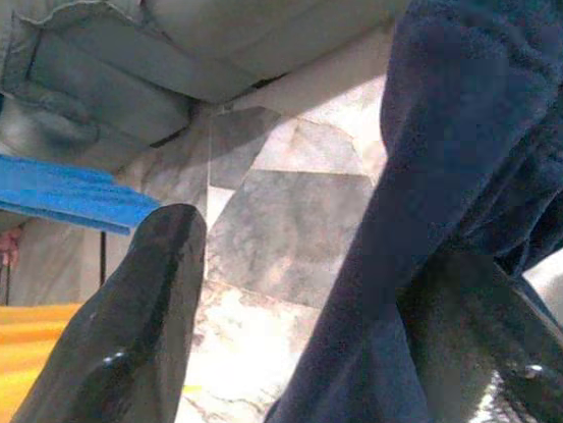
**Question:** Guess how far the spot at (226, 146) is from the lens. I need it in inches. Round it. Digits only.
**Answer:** 43

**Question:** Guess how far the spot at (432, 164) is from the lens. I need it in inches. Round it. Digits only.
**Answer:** 3

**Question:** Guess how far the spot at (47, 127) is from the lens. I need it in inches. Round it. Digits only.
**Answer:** 37

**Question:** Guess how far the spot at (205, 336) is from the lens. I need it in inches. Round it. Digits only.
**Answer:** 41

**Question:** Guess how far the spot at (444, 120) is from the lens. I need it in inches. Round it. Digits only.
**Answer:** 3

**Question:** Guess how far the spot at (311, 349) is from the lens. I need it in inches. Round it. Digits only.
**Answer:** 4

